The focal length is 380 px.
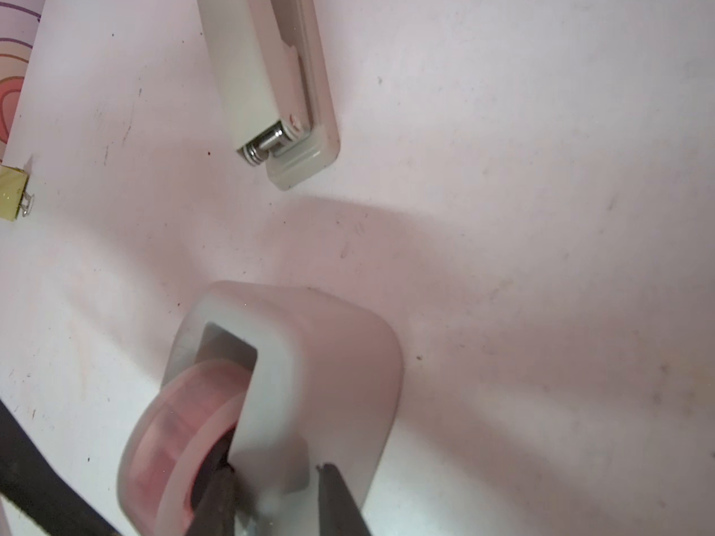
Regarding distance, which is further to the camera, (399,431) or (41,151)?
(41,151)

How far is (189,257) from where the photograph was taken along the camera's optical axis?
19.2 cm

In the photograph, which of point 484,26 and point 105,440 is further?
point 105,440

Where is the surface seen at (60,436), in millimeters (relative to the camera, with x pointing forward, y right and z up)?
(226, -203, -108)

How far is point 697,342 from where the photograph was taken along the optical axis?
10.0cm

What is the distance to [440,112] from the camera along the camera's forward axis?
137 millimetres

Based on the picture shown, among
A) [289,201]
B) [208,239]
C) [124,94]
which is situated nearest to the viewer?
[289,201]

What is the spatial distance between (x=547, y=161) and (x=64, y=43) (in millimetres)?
480

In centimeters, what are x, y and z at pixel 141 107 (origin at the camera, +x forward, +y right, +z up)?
(24.7, -15.4, 10.7)

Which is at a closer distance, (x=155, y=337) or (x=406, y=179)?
(x=406, y=179)

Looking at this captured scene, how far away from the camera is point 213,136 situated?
0.656 ft

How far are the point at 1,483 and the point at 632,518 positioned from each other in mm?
173

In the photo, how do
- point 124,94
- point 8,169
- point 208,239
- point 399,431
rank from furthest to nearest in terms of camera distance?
point 8,169 > point 124,94 > point 208,239 > point 399,431

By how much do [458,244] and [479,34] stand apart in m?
0.066

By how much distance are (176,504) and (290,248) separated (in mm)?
94

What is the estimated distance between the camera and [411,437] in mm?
123

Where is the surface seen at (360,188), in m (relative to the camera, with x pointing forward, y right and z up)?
(0.147, 0.000, 0.028)

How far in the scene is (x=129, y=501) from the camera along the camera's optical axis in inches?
3.74

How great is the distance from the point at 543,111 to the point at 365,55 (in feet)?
0.236

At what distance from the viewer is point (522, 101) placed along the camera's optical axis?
0.126m

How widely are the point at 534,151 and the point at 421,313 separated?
0.177ft

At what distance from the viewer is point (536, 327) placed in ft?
0.372

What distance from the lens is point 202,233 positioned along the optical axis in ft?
0.622
